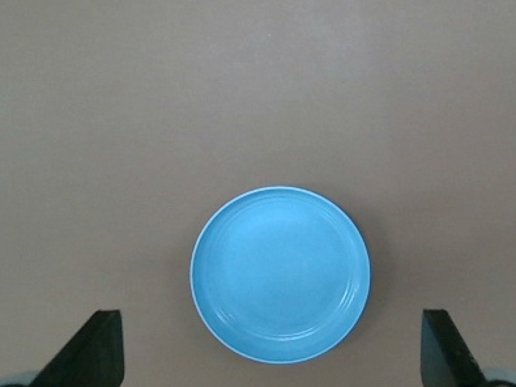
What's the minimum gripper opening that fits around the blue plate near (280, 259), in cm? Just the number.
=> 19.7
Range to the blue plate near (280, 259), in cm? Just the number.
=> 57.3
